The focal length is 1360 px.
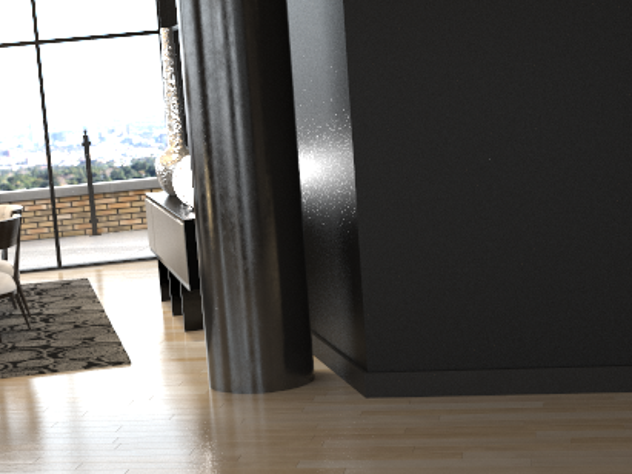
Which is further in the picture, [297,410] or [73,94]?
[73,94]

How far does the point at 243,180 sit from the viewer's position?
669 centimetres

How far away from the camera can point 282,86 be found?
6.75 metres

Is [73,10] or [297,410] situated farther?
[73,10]

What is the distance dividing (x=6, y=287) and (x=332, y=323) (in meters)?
2.61

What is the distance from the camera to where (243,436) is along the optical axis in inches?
237

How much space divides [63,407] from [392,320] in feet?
5.66

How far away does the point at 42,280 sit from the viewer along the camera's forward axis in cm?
1148

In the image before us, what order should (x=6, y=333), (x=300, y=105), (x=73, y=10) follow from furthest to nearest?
1. (x=73, y=10)
2. (x=6, y=333)
3. (x=300, y=105)

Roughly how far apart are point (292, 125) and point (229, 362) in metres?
1.23

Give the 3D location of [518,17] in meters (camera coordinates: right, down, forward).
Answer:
(0.90, -0.98, 6.27)

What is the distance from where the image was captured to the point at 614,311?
20.9 feet

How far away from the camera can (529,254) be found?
21.0ft

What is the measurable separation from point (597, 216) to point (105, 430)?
2.46 metres

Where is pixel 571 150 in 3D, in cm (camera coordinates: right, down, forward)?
(114, -39, 630)

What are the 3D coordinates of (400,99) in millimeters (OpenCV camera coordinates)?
(383, -634, 6395)

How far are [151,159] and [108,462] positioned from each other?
6.75 meters

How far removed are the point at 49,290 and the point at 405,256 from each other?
5030 mm

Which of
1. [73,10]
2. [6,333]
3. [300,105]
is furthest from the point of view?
[73,10]

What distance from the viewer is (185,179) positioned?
8515mm

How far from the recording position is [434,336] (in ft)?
21.4

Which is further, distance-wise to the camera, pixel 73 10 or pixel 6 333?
pixel 73 10

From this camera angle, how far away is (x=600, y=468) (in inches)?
207
